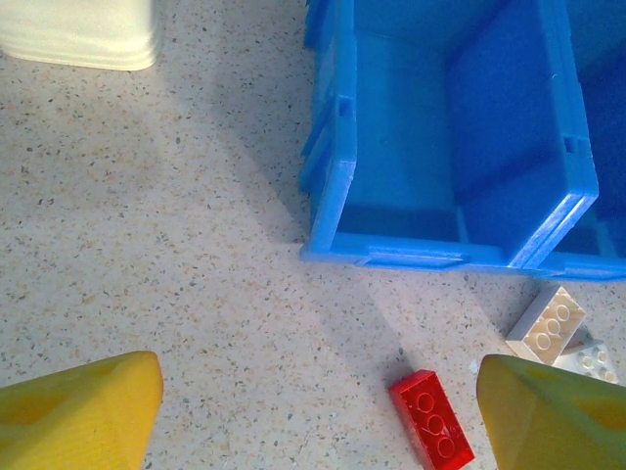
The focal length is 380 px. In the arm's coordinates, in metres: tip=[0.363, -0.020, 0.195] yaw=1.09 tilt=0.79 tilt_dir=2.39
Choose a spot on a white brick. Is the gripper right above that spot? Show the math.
White brick: at (547, 324)
Where the gripper would land: (250, 356)
Offset right in the image ≈ 0.230 m
Offset up in the image ≈ 0.024 m
Image right, in the arm's axes = (cos(yaw), sin(yaw)) = (cos(1.09), sin(1.09)) = (0.462, 0.887)
Image up, in the arm's axes = (-sin(yaw), cos(yaw)) = (-0.887, 0.462)
Move = offset right × image right + offset up × image up = 0.230 × (0.462, 0.887) + 0.024 × (-0.887, 0.462) = (0.085, 0.215) m
New position = tip + move = (0.363, -0.020) + (0.085, 0.215) = (0.448, 0.195) m
Distance to move = √(0.085² + 0.215²) = 0.231 m
Lined up (within 0.02 m)? 0.231 ≥ 0.02, so no
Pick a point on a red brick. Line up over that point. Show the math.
Red brick: at (431, 420)
Where the gripper would land: (250, 356)
Offset right in the image ≈ 0.125 m
Offset up in the image ≈ -0.042 m
Image right, in the arm's axes = (cos(yaw), sin(yaw)) = (cos(1.09), sin(1.09)) = (0.462, 0.887)
Image up, in the arm's axes = (-sin(yaw), cos(yaw)) = (-0.887, 0.462)
Move = offset right × image right + offset up × image up = 0.125 × (0.462, 0.887) + (-0.042) × (-0.887, 0.462) = (0.095, 0.091) m
New position = tip + move = (0.363, -0.020) + (0.095, 0.091) = (0.458, 0.071) m
Distance to move = √(0.095² + 0.091²) = 0.132 m
Lined up before moving (within 0.02 m)? 0.132 ≥ 0.02, so no
